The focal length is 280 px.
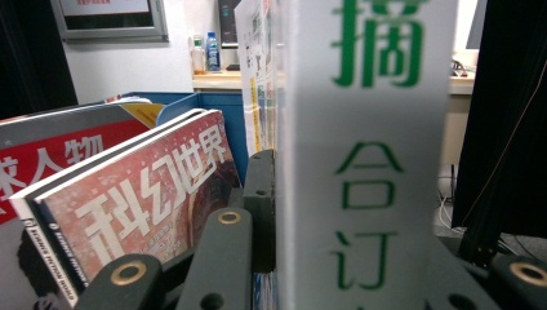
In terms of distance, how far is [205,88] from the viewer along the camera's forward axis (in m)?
1.487

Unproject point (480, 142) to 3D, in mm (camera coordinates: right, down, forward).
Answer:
(786, -46, 1050)

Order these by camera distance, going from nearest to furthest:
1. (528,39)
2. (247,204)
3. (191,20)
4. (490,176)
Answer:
(247,204) → (528,39) → (490,176) → (191,20)

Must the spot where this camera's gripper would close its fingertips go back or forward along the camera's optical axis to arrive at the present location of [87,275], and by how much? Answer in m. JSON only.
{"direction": "forward", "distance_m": 0.036}

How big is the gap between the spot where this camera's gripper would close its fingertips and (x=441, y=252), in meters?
0.059

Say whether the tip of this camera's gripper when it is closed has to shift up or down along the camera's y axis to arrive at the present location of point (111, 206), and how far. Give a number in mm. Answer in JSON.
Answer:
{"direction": "down", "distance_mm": 24}

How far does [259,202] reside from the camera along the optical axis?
0.265 ft

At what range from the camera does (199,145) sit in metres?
0.259

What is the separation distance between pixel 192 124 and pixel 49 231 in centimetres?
13.9

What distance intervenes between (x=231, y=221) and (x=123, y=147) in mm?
150

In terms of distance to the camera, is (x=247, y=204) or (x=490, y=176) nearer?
(x=247, y=204)

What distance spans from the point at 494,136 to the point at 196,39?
4.534 feet

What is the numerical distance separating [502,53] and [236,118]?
1064 mm

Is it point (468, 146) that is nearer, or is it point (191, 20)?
point (468, 146)

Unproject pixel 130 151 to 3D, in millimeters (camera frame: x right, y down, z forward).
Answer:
(-95, -2, 188)

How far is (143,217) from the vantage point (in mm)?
188

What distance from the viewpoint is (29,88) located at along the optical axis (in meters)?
1.305

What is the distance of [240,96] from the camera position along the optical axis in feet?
0.978

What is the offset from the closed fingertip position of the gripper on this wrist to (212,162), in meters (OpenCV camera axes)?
(-0.068, 0.000, 0.164)

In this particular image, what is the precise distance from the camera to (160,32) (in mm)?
1399

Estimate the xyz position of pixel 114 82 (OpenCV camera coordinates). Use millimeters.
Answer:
(-887, -409, 1560)

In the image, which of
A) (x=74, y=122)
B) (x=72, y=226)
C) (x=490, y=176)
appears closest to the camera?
(x=72, y=226)

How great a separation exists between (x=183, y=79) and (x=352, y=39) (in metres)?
1.575

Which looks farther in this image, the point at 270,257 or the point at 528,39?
the point at 528,39

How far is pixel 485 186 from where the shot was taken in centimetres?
106.5

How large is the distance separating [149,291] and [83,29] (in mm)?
1856

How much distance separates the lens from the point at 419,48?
37 mm
